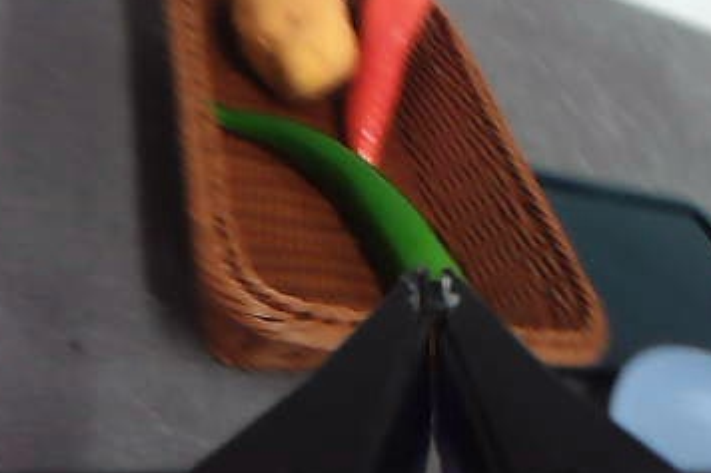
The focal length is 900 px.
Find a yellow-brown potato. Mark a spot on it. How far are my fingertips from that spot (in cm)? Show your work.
Where the fingertips would meet: pixel (431, 299), depth: about 13.3 cm
Yellow-brown potato: pixel (292, 26), depth: about 47.3 cm
Forward = object depth - fingertip depth = 47.3 - 13.3 = 34.0 cm
Right of the fingertips: about -7.3 cm
Down from the fingertips: about -7.4 cm
Distance = sqrt(forward^2 + right^2 + down^2) = sqrt(34.0^2 + (-7.3)^2 + (-7.4)^2) = 35.6 cm
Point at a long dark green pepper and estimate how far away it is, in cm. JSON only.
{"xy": [342, 184], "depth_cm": 44.4}
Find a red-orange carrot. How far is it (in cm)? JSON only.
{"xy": [386, 50], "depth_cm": 51.7}
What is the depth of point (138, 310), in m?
0.364
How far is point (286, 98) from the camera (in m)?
0.496
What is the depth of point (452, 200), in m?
0.483
